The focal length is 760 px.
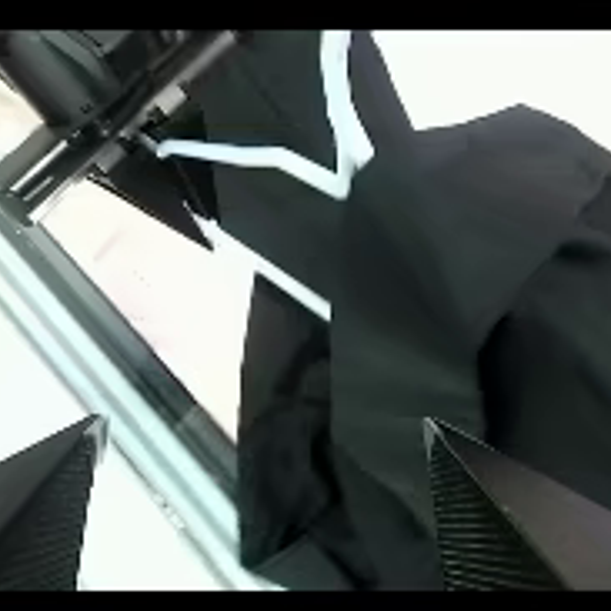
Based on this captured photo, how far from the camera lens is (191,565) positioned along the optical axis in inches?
21.27

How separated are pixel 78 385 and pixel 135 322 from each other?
0.067 meters

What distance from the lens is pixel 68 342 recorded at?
1.948ft

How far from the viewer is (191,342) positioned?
575 millimetres

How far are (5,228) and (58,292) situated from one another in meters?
0.077

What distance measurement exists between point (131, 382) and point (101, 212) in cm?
13.6

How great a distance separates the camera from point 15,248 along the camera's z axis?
2.034ft

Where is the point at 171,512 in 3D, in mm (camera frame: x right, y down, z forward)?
(-99, 154, 556)

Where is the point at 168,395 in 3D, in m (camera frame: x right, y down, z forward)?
(-0.106, 0.070, 0.585)

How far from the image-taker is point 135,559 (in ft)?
1.789

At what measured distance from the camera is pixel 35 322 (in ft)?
1.975

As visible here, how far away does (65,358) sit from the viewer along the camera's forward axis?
0.591 m

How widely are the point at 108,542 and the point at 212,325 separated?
0.178 meters

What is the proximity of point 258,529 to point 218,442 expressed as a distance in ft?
0.305

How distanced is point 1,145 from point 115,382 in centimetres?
22.7

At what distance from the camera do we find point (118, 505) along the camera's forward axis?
0.556 m

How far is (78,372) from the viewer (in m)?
0.587

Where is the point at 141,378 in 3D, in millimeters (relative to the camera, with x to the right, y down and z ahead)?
(-127, 57, 586)
